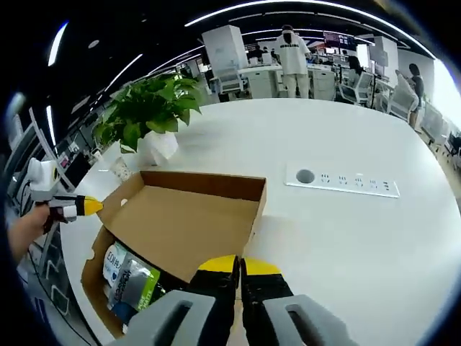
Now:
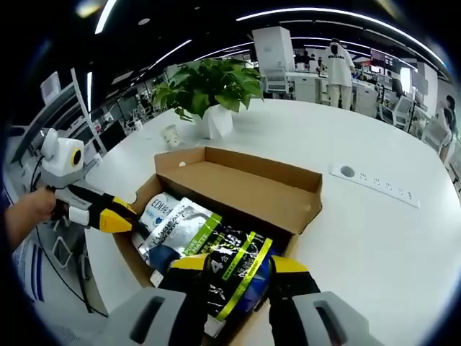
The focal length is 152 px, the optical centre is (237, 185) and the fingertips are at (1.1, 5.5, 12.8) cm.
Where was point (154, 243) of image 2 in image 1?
[115, 299]
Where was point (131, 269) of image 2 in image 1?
[105, 326]
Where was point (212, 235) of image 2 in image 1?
[156, 289]
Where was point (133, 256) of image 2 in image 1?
[106, 310]
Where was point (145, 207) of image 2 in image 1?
[103, 261]
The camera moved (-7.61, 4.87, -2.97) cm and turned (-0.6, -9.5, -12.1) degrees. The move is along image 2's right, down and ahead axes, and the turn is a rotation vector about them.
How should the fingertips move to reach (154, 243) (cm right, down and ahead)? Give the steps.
In image 1: (115, 299)
Lens distortion: too large to triangulate
Estimated depth ≈ 18.8 cm
Right of the camera ≈ -12.2 cm
Down from the camera ≈ 8.4 cm
From the fingertips = (right, down, depth) - fingertips = (-12.2, 8.4, 18.8) - (1.1, 5.5, 12.8) = (-13.3, 2.9, 6.0) cm
Would closing now pinch that exact spot? no
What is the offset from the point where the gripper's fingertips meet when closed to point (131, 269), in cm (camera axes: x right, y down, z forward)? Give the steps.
In image 1: (105, 326)
Lens distortion: too large to triangulate
Estimated depth ≈ 14.3 cm
Right of the camera ≈ -14.2 cm
Down from the camera ≈ 11.2 cm
From the fingertips = (right, down, depth) - fingertips = (-14.2, 11.2, 14.3) - (1.1, 5.5, 12.8) = (-15.3, 5.7, 1.5) cm
Would closing now pinch that exact spot? no
